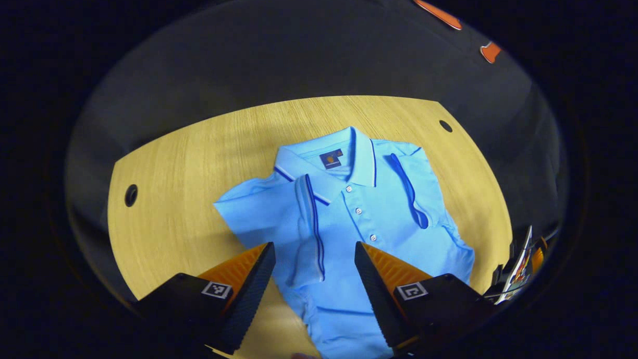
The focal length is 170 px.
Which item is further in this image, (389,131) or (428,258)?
(389,131)

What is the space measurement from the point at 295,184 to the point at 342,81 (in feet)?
0.938

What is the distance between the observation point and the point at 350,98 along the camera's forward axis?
36.8 centimetres

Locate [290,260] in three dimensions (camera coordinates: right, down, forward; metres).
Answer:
(-0.036, 0.117, 0.187)

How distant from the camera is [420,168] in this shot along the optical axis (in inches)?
10.86

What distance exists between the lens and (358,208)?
0.232 meters

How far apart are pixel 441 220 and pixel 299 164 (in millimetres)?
269

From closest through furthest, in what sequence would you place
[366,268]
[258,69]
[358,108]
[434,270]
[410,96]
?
[366,268] → [434,270] → [258,69] → [358,108] → [410,96]

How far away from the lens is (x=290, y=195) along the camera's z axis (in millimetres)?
228

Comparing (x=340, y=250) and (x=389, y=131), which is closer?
(x=340, y=250)

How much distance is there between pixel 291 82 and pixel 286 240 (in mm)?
327

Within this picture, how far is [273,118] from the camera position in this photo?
306 mm

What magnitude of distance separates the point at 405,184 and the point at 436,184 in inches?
2.99

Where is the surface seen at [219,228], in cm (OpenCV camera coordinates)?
(-14.1, 7.8, 19.6)

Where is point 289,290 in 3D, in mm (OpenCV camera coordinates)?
(-37, 159, 164)

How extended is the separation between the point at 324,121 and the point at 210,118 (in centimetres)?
25.3

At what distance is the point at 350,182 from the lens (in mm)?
243

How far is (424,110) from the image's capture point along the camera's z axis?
0.407 metres

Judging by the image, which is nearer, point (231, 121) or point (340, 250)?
point (340, 250)

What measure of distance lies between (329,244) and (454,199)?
283mm

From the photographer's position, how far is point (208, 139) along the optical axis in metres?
0.267

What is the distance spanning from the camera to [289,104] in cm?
33.2

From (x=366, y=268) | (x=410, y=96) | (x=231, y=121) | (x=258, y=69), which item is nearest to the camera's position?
(x=366, y=268)
